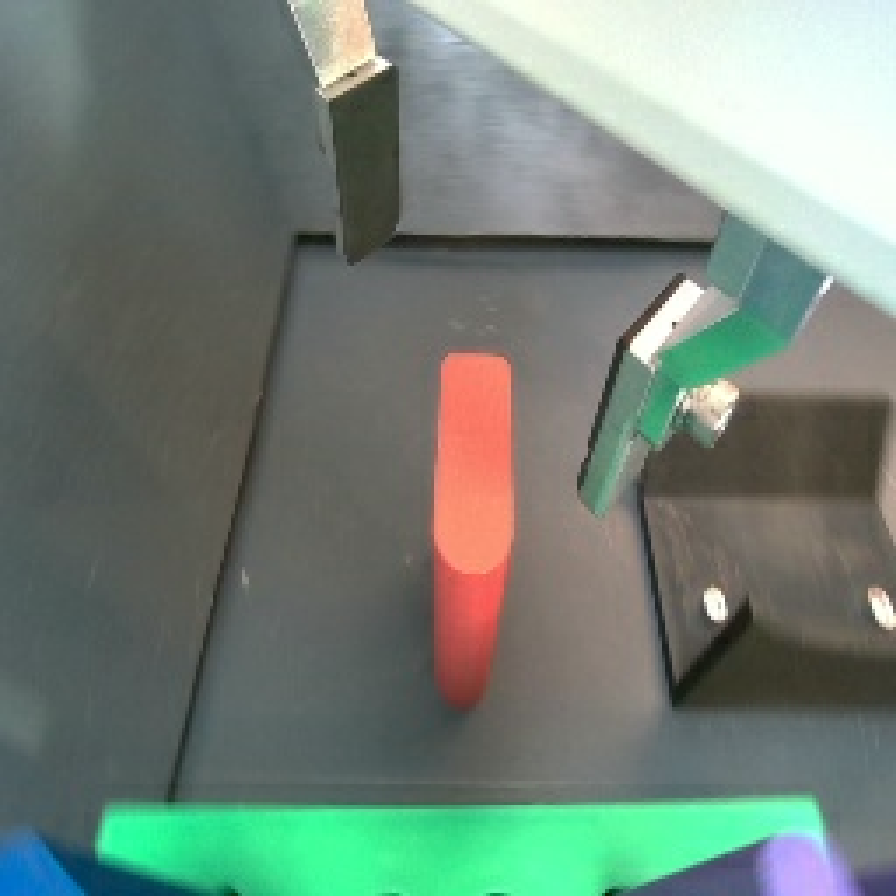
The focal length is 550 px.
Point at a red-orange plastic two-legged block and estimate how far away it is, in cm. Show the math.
Location: (474, 456)
Edges: (435, 530), (512, 530)
Apparent size = 512 − 435 = 77 px
Real size ≈ 2.3 cm
Distance = focal length × real size / apparent size = 550 × 2.3 / 77 = 16.4 cm
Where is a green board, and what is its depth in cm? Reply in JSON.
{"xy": [260, 852], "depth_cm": 17.0}
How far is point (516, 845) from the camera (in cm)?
17.1
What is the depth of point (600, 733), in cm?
23.3
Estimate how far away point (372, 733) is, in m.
0.233
